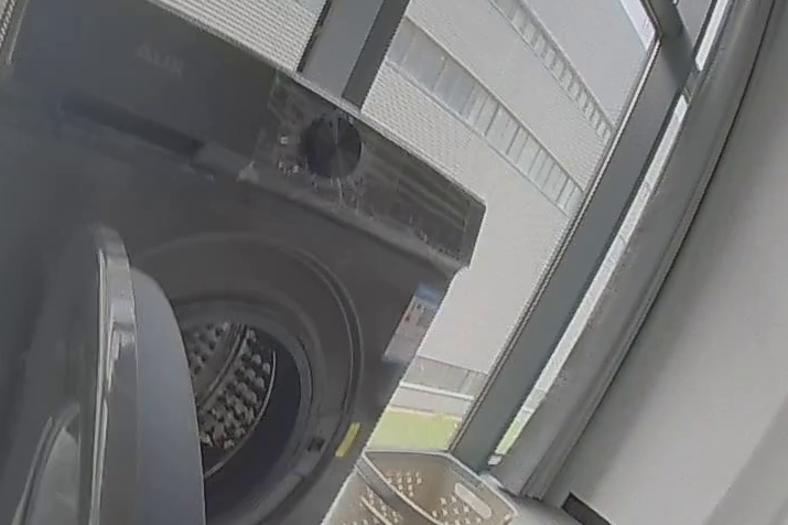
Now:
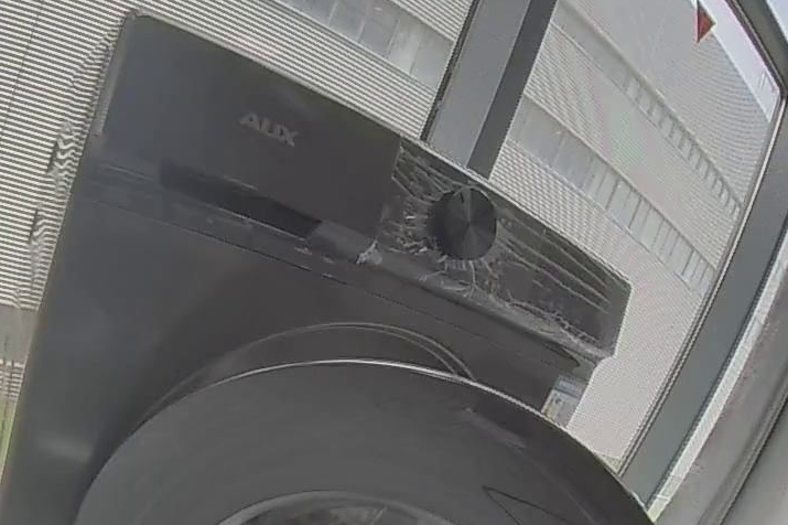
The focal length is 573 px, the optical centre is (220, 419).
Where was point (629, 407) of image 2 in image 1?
[499, 319]
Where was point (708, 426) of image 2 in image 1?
[572, 335]
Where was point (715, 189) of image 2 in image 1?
[593, 119]
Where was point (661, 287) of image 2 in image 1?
[533, 209]
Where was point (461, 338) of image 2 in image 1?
[333, 251]
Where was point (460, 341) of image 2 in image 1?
[332, 254]
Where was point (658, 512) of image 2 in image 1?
[526, 418]
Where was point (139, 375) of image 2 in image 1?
[37, 293]
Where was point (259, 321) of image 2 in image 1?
[147, 239]
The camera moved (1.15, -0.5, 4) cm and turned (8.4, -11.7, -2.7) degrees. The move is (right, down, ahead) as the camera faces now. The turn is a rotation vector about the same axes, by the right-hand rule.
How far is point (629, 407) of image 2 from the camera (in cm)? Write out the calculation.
In image 1: (499, 319)
Lens distortion: too large to triangulate
Estimated depth: about 175.1 cm
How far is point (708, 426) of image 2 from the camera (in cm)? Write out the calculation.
In image 1: (572, 335)
Lens distortion: too large to triangulate
Estimated depth: about 176.7 cm
